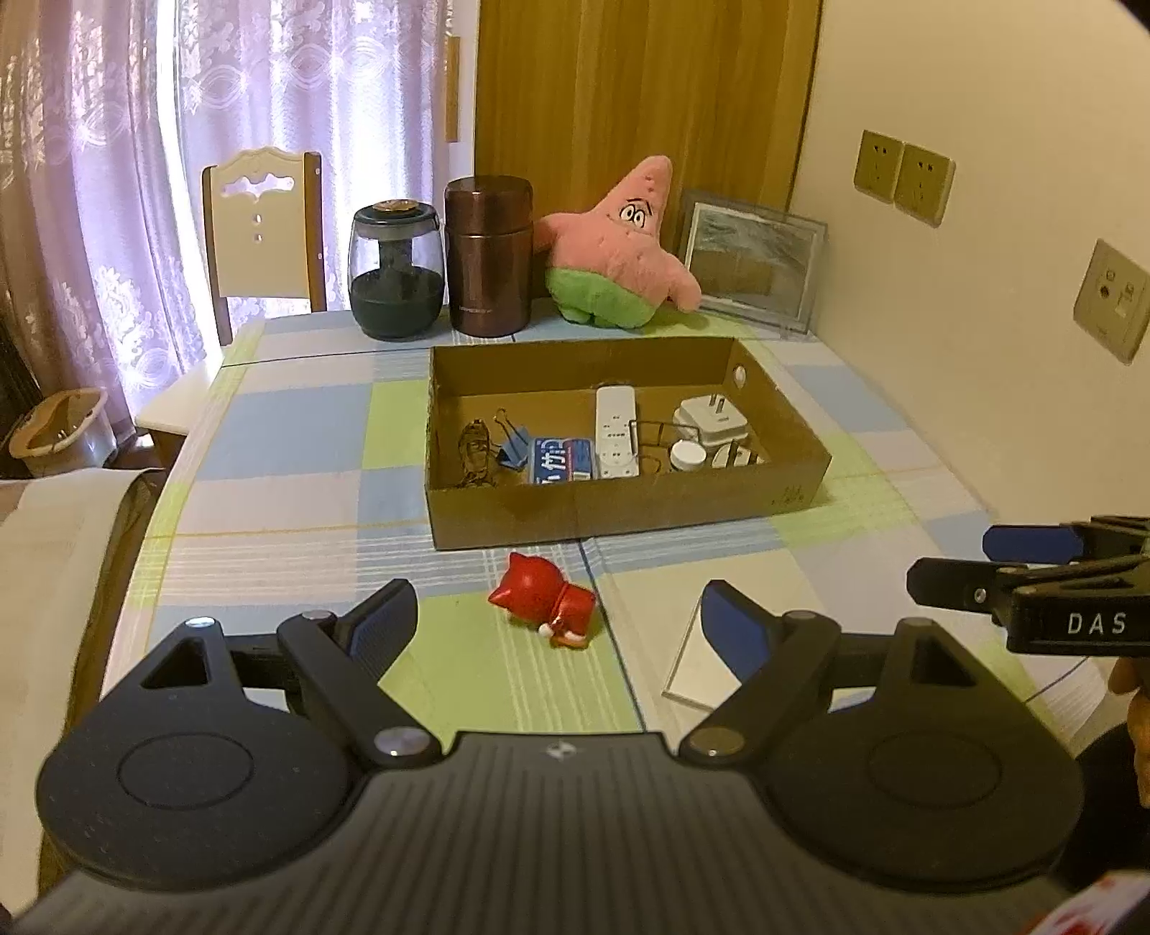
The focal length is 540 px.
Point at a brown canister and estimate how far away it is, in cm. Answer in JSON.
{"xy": [488, 260], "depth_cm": 61.3}
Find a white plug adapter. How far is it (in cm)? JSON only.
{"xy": [708, 421], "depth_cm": 50.6}
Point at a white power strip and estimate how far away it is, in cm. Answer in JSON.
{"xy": [616, 432], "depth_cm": 50.1}
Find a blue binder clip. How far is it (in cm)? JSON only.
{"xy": [513, 447], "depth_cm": 47.7}
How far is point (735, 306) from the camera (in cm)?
74.6
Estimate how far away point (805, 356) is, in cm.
69.4
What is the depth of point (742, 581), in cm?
39.8
